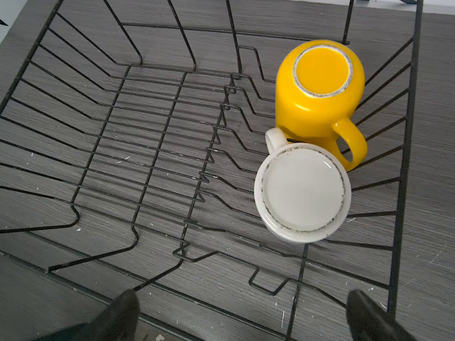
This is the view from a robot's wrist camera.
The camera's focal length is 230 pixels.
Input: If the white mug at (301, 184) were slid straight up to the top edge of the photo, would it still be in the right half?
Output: yes
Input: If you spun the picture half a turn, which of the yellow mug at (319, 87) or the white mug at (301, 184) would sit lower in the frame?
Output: the yellow mug
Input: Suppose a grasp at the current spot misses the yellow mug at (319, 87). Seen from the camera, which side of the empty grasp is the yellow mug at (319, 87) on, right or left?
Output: right
